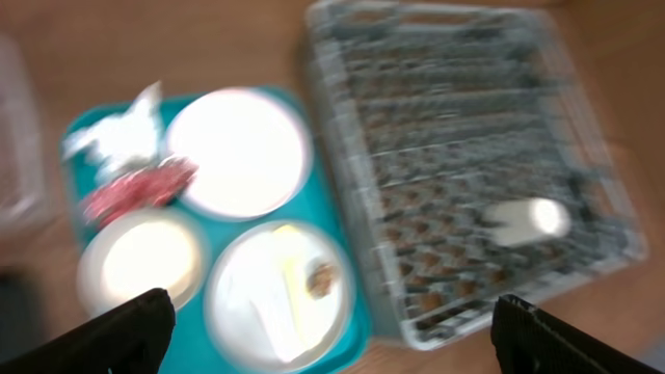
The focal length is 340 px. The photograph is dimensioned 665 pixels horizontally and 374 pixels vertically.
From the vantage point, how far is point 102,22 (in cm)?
47.4

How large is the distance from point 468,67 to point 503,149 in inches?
6.97

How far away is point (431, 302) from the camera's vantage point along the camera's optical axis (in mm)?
517

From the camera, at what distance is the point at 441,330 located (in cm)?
43.2

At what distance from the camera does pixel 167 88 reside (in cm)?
47.8

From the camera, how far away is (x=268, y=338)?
0.43 meters

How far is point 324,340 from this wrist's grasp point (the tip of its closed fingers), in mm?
391

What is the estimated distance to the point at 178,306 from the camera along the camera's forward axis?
1.284ft

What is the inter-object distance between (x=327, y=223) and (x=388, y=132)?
193mm

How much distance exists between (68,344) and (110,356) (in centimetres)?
1.1

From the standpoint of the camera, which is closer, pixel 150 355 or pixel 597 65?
pixel 150 355

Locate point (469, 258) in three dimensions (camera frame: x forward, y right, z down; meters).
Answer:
(0.555, 0.224, 0.116)

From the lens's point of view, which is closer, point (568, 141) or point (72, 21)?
point (72, 21)

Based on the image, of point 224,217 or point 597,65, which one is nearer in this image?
point 224,217

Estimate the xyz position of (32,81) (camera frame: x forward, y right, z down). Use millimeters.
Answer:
(423, -380, -135)

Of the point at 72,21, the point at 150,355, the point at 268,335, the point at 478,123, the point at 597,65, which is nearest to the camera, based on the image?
the point at 150,355

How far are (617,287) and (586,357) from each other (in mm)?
828

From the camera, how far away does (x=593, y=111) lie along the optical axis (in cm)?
81.0

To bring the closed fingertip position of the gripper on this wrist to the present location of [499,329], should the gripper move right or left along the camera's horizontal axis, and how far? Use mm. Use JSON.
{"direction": "right", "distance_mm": 47}

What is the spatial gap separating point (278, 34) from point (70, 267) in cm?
44.9

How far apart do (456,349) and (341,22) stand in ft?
1.78

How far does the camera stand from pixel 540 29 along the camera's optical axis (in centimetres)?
66.2

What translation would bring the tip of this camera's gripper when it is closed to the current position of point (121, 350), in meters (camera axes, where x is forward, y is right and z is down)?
(-0.022, -0.045, 0.002)

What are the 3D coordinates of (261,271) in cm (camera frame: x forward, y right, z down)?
(44.5, -9.5, 11.0)

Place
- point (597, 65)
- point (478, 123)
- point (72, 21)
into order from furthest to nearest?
point (597, 65), point (478, 123), point (72, 21)

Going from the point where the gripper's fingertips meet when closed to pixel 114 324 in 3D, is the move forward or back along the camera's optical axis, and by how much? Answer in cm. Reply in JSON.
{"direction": "back", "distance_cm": 2.4}

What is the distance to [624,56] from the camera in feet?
2.58
